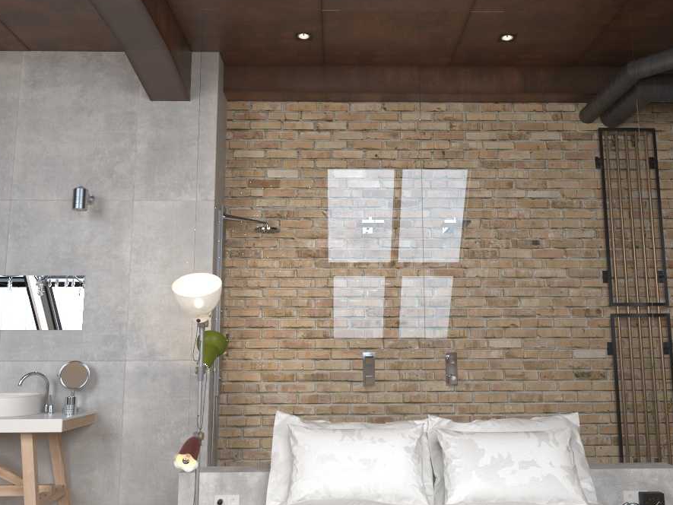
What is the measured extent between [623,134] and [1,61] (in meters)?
4.42

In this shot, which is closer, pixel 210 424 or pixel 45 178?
pixel 210 424

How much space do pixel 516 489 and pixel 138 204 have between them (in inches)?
124

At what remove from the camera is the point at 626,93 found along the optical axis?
4.32 metres

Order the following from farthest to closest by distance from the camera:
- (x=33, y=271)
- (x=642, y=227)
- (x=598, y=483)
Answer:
(x=33, y=271)
(x=642, y=227)
(x=598, y=483)

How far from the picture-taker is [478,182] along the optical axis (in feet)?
13.9

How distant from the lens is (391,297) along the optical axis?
4122mm

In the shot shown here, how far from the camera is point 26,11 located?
444 centimetres

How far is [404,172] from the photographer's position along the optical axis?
4.24 meters

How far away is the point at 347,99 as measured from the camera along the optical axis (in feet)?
14.1

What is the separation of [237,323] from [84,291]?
135 cm

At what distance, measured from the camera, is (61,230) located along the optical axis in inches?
190

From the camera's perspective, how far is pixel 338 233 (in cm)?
418

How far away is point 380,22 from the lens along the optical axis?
439 cm

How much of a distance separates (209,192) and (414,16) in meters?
1.76

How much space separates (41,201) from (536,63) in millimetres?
3551

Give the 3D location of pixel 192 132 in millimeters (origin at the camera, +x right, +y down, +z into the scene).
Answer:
(-1052, -874, 4935)

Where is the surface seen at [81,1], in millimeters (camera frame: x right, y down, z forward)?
(-1619, -1598, 4312)

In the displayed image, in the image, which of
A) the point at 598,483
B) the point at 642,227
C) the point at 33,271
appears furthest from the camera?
the point at 33,271

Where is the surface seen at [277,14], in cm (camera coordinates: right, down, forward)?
(-39, -155, 440)

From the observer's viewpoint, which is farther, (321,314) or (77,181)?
(77,181)

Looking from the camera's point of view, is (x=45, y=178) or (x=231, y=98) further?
(x=45, y=178)

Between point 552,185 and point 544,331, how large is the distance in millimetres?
927
